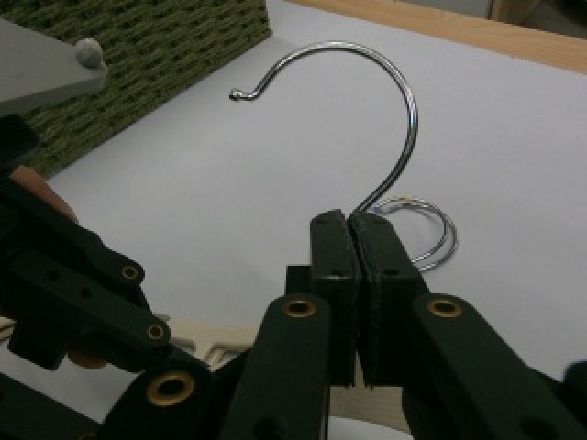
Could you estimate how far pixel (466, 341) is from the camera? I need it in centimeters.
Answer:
5.9 cm
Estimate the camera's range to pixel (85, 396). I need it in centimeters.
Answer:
19.8 cm
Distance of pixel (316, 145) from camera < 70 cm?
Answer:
Yes
